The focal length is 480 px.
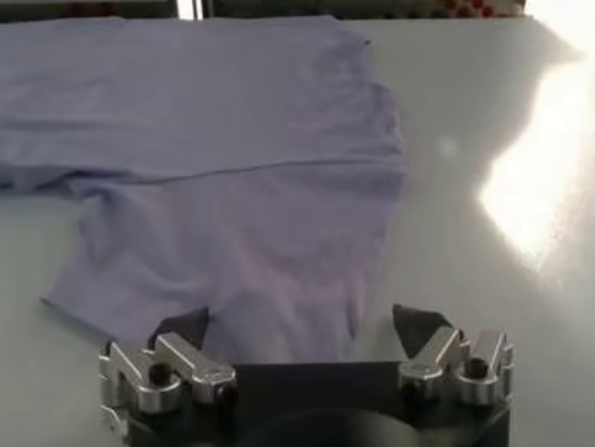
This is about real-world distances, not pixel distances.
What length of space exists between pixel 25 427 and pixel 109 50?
405 millimetres

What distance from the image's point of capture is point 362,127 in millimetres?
377

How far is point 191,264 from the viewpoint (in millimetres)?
253

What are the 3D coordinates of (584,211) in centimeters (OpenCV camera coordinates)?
(17.9, -0.7, 30.3)

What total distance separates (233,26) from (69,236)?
0.37 meters

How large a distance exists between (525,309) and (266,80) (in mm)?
300

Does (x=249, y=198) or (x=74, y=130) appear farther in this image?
(x=74, y=130)

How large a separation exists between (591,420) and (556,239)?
115 mm

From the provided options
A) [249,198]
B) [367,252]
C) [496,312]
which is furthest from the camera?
[249,198]

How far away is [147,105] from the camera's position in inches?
15.69

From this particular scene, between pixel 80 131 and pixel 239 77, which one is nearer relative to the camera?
pixel 80 131

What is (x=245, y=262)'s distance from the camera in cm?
25.5

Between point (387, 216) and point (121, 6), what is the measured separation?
114.1 centimetres

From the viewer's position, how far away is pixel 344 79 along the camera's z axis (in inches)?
17.63

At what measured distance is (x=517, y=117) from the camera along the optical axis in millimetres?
400

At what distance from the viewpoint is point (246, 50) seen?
19.58 inches

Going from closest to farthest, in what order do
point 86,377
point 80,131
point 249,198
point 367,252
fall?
point 86,377
point 367,252
point 249,198
point 80,131

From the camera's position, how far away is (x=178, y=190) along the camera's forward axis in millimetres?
306

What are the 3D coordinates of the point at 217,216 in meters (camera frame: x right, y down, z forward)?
(-0.048, -0.004, 0.287)

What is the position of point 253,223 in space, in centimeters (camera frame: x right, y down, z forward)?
(-2.6, 0.0, 28.5)

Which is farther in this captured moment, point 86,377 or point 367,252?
point 367,252

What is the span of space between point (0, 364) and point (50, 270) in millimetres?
58

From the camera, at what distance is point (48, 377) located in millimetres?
206
